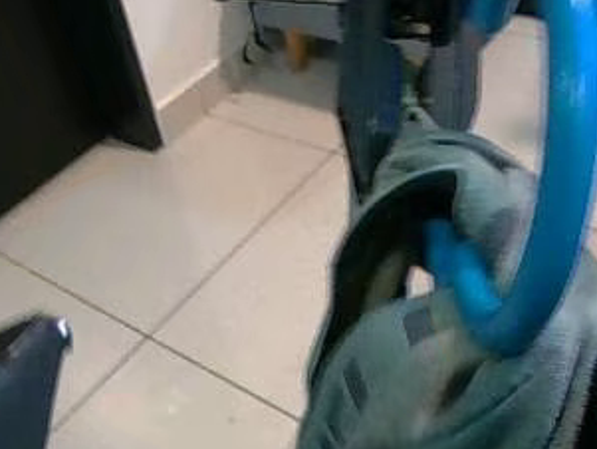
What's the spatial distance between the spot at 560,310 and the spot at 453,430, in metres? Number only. 0.019
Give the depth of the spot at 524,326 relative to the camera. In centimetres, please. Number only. 9.4
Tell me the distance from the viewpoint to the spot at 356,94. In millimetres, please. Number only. 234
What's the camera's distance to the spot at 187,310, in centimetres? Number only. 119.5
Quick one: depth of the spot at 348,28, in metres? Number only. 0.244
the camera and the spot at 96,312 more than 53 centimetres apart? Yep.
